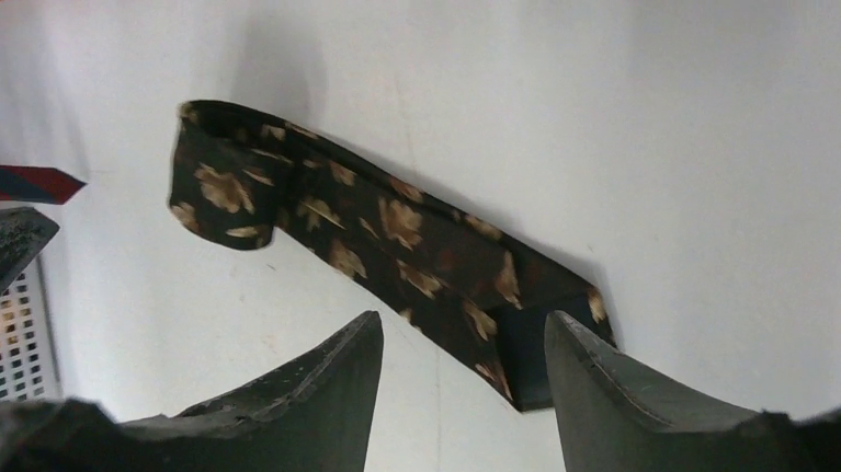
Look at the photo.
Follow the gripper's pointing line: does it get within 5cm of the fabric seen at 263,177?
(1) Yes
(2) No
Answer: (2)
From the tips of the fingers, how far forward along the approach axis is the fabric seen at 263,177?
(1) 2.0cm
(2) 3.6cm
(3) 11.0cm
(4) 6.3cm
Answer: (3)
